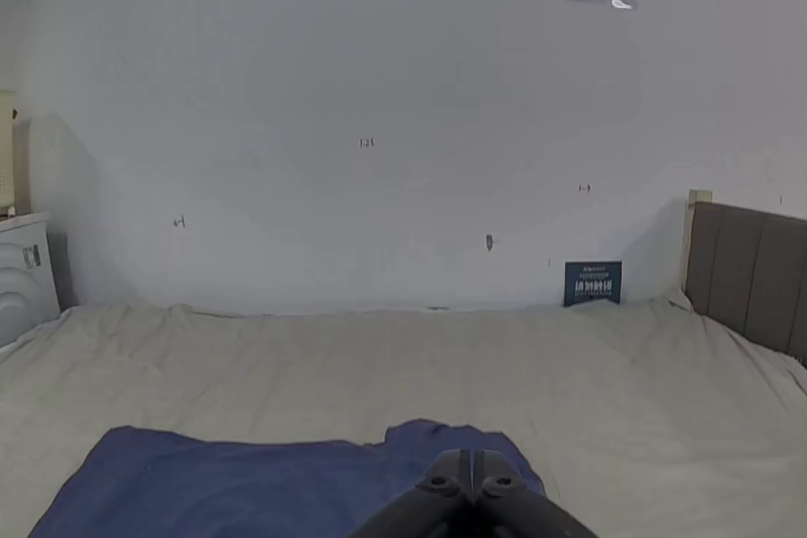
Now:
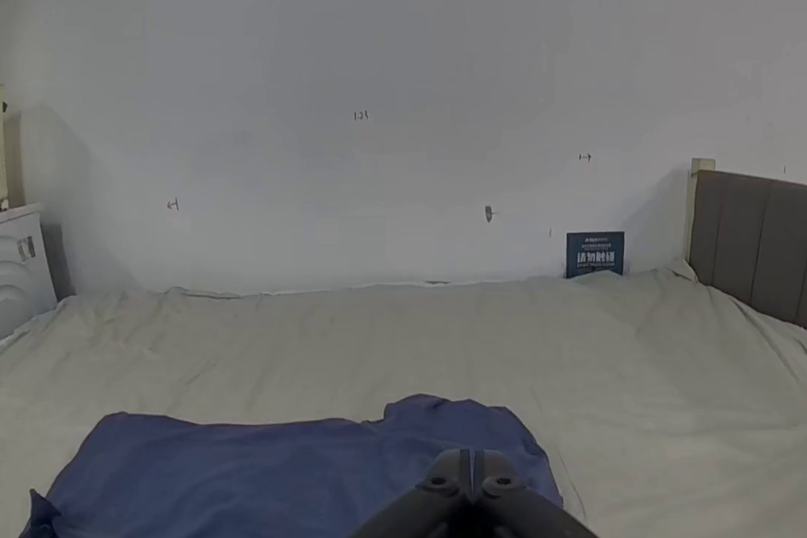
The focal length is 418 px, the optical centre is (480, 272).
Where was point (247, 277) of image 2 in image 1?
[250, 296]
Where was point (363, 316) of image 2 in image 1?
[365, 340]
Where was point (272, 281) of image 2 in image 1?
[275, 302]
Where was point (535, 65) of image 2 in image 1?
[538, 97]
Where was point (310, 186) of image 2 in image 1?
[315, 210]
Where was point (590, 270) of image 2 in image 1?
[587, 299]
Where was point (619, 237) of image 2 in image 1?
[617, 266]
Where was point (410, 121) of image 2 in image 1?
[414, 150]
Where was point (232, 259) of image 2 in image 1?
[236, 278]
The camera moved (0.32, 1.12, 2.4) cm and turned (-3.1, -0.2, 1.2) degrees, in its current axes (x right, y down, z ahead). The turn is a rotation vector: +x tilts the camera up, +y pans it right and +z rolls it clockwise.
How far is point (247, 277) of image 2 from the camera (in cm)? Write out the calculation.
Same point in image 1: (250, 296)
Lens distortion: too large to triangulate
Depth by eye ≈ 114.8 cm
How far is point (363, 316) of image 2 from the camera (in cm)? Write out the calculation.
Same point in image 1: (365, 340)
Lens distortion: small
With the camera's turn undone = (365, 340) rotated by (3.1, 0.2, -1.2) degrees = (369, 319)
Parallax in x = 369 - 363 = 6 px, too small to triangulate
Depth by eye ≈ 89.0 cm
